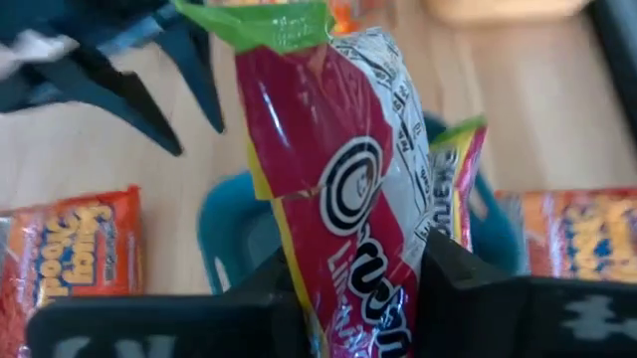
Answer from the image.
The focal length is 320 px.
The Euclidean distance from the spot at pixel x=71, y=271 to the green-edged Maruchan packet at x=338, y=149 measures 10.9in.
The Euclidean distance from the spot at pixel x=439, y=181 to the spot at pixel x=367, y=268 measures 4.7in.
The Euclidean distance from the spot at pixel x=223, y=100 to the spot at pixel x=132, y=211 measures 5.4in.
The Euclidean distance from the spot at pixel x=458, y=30 to the spot at pixel x=395, y=87 measures 13.7in.
Relative to the camera, the green-edged Maruchan packet at x=338, y=149 sits at a depth of 2.2in.
